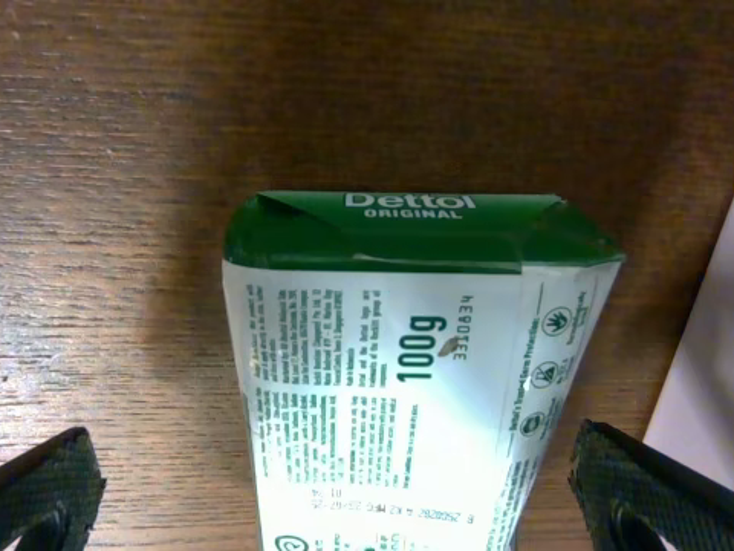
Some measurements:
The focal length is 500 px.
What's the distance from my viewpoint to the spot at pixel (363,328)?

Roughly 6.7 cm from the viewpoint.

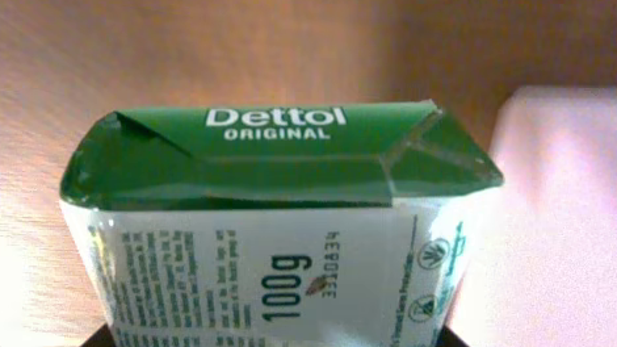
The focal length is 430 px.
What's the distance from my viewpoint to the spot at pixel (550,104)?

Roughly 15.0 cm from the viewpoint.

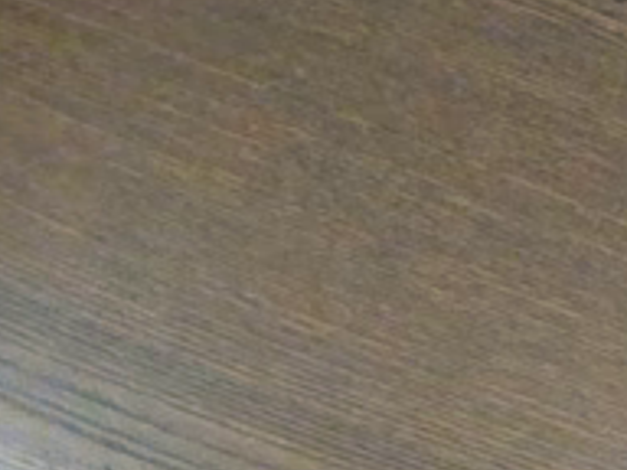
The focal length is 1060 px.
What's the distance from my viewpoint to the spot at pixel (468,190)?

Roughly 30.1 cm from the viewpoint.

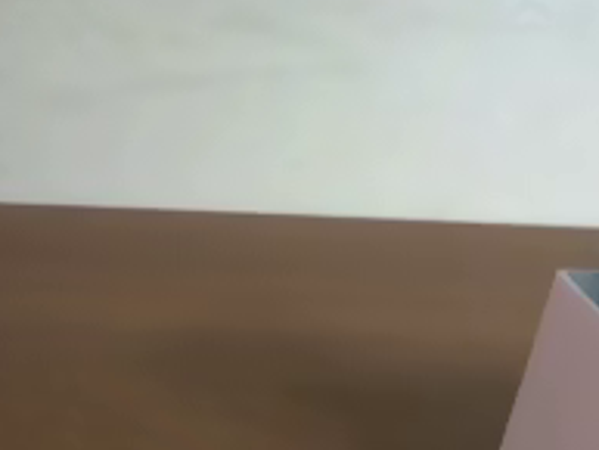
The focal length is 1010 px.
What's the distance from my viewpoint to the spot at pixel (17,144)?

Roughly 60.0 cm from the viewpoint.

